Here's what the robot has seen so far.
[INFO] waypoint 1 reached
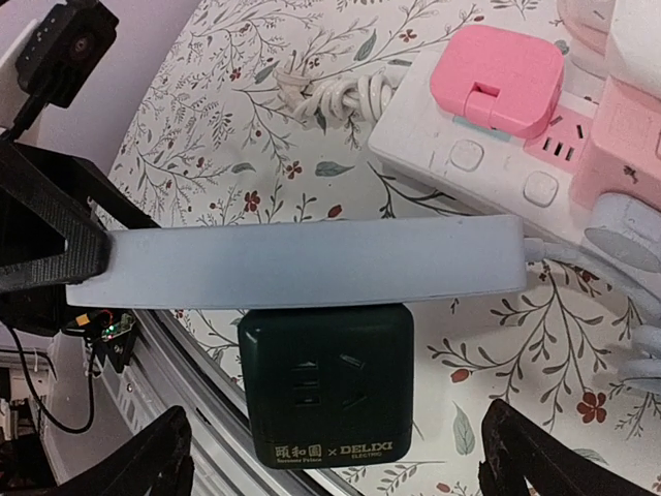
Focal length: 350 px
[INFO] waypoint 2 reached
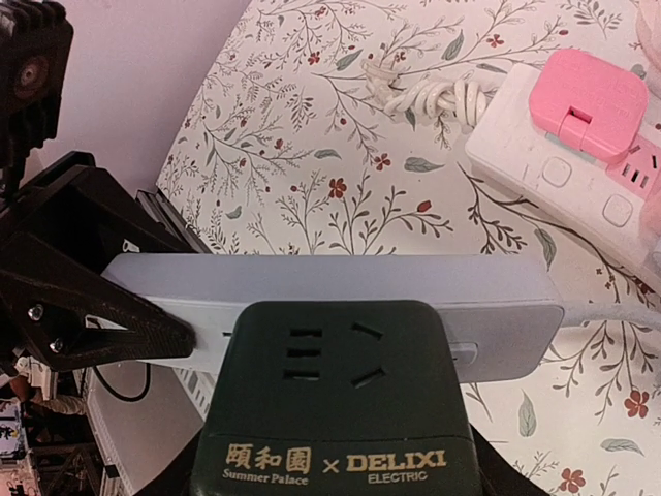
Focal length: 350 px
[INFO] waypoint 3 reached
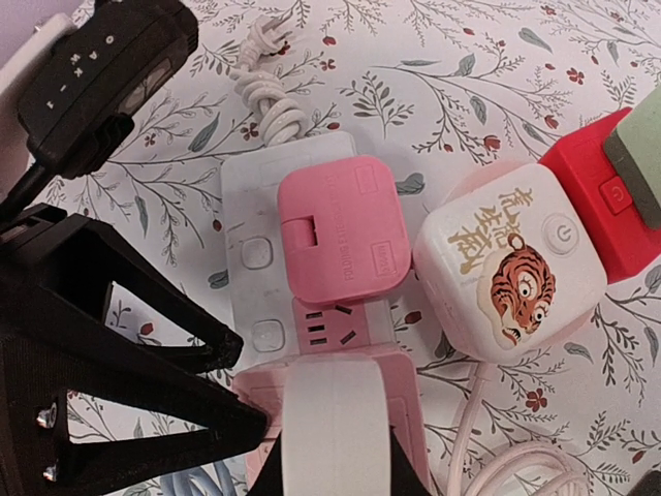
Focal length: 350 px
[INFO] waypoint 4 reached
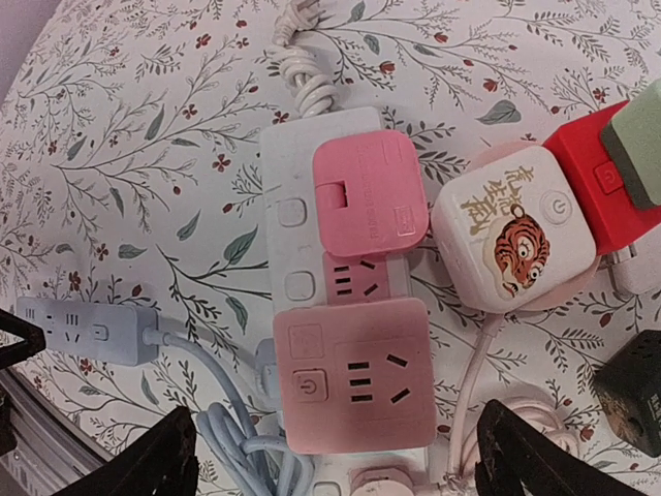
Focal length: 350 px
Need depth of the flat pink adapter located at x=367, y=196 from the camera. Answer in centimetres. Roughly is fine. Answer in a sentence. Looking through the camera, the flat pink adapter located at x=367, y=196 is about 18 cm away.
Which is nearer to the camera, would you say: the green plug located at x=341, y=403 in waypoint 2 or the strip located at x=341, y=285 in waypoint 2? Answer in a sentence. Looking at the green plug located at x=341, y=403 in waypoint 2 and the strip located at x=341, y=285 in waypoint 2, what sits nearer the lens is the green plug.
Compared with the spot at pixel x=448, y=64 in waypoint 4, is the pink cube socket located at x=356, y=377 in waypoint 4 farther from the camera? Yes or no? No.
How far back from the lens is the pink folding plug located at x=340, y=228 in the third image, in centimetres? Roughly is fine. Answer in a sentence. The pink folding plug located at x=340, y=228 in the third image appears at a camera distance of 15 cm.
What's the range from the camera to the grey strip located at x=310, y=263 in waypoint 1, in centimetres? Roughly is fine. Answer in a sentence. The grey strip located at x=310, y=263 in waypoint 1 lies at roughly 10 cm from the camera.
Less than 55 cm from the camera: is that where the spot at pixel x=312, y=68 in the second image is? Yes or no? Yes.
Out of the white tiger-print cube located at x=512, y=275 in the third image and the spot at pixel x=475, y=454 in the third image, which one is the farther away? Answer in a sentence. For the white tiger-print cube located at x=512, y=275 in the third image versus the spot at pixel x=475, y=454 in the third image, the deeper object is the spot at pixel x=475, y=454 in the third image.
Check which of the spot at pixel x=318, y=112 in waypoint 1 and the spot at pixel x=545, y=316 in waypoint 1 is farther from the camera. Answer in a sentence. Between the spot at pixel x=318, y=112 in waypoint 1 and the spot at pixel x=545, y=316 in waypoint 1, the greater distance from the camera belongs to the spot at pixel x=318, y=112 in waypoint 1.
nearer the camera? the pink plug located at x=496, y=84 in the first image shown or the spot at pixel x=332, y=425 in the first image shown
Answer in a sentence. The pink plug located at x=496, y=84 in the first image shown and the spot at pixel x=332, y=425 in the first image shown differ in depth, and the closer of them is the spot at pixel x=332, y=425 in the first image shown.
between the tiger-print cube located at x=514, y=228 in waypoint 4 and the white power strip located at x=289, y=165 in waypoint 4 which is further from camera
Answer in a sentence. Of the tiger-print cube located at x=514, y=228 in waypoint 4 and the white power strip located at x=289, y=165 in waypoint 4, the one sitting further away is the white power strip.
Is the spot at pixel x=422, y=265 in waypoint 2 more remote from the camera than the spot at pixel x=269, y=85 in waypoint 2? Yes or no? No.
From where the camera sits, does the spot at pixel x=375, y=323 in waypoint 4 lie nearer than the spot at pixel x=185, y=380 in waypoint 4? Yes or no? Yes.
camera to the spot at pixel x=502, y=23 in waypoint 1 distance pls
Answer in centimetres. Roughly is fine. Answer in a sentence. The spot at pixel x=502, y=23 in waypoint 1 sits 20 cm from the camera.
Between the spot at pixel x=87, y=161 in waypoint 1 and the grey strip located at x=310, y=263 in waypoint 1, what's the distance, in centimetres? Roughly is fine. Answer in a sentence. The direct distance between the spot at pixel x=87, y=161 in waypoint 1 and the grey strip located at x=310, y=263 in waypoint 1 works out to 15 cm.
